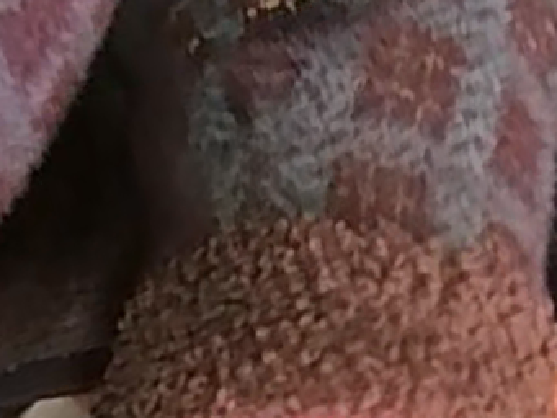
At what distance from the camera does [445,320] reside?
0.738 feet

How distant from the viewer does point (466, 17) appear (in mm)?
271

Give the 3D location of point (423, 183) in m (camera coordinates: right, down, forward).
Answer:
(0.029, -0.005, 0.248)

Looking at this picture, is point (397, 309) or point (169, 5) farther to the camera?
point (169, 5)

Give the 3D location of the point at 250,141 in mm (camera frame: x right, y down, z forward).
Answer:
(-6, -14, 256)

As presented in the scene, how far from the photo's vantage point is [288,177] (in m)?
0.247

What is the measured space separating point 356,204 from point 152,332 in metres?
0.047

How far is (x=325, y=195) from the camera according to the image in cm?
24.3

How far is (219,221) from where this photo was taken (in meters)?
0.250

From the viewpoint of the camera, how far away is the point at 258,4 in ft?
0.931

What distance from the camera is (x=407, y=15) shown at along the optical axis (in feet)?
0.876

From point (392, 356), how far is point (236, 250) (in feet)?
0.132

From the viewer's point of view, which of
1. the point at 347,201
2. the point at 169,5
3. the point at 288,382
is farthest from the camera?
the point at 169,5

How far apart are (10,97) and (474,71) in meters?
0.096

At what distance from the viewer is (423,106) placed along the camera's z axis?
0.256 metres

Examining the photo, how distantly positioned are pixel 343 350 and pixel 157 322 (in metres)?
0.044

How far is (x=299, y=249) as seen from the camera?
9.04 inches

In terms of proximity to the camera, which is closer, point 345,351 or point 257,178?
point 345,351

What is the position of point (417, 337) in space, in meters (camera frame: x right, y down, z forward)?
(0.025, 0.023, 0.219)

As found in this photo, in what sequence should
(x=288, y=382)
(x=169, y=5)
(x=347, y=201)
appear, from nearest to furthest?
(x=288, y=382)
(x=347, y=201)
(x=169, y=5)

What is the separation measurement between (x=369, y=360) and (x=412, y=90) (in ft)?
0.223

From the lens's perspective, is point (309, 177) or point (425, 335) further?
point (309, 177)

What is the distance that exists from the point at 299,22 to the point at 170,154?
1.66 inches
